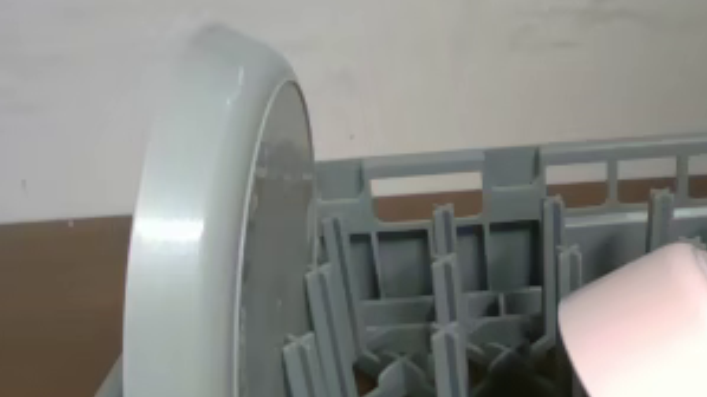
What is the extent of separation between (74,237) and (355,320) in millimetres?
315

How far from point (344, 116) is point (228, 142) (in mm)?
406

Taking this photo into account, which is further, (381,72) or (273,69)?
(381,72)

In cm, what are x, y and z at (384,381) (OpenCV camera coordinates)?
(1.6, 9.0, 37.6)

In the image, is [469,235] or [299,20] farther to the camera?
[299,20]

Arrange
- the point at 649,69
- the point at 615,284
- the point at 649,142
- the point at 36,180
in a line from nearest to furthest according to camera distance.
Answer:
the point at 615,284, the point at 649,142, the point at 649,69, the point at 36,180

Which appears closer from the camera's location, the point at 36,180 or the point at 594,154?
the point at 594,154

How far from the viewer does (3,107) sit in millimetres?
652

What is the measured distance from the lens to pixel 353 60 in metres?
0.604

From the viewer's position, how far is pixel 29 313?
54.4 cm

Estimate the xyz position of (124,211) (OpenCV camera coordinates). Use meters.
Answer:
(-0.182, 0.013, 0.676)

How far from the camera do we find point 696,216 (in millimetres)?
407

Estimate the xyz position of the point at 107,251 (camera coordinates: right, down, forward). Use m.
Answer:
(-0.177, 0.041, 0.613)

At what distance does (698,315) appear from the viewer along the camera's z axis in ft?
0.703

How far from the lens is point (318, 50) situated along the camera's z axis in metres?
0.604

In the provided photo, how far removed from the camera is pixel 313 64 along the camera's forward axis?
0.608 metres

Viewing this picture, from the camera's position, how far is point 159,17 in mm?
609

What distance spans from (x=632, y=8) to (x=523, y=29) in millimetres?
84

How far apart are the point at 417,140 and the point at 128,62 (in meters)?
0.222

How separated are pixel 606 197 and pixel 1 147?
48.0 cm

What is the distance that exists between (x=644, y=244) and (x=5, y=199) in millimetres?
514

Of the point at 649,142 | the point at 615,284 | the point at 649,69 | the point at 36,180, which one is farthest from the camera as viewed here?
the point at 36,180

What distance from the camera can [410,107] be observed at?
612 mm
